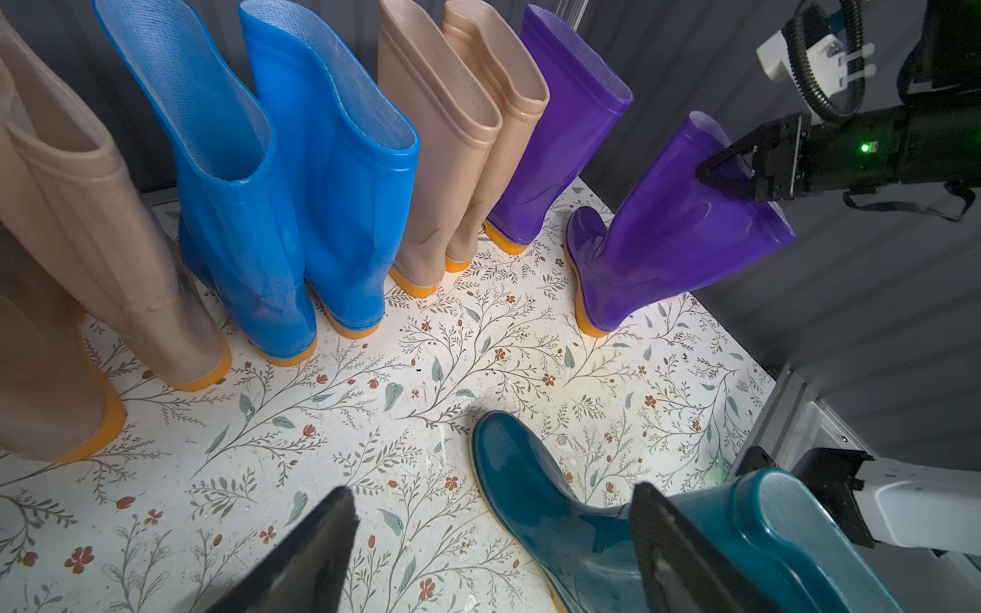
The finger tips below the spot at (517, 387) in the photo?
Yes.
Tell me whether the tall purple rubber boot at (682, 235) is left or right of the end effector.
The tall purple rubber boot at (682, 235)? right.
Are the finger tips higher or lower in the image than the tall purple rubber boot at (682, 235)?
In the image, the finger tips appear lower than the tall purple rubber boot at (682, 235).
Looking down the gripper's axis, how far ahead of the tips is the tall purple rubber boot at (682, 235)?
33.2cm in the pointing direction.
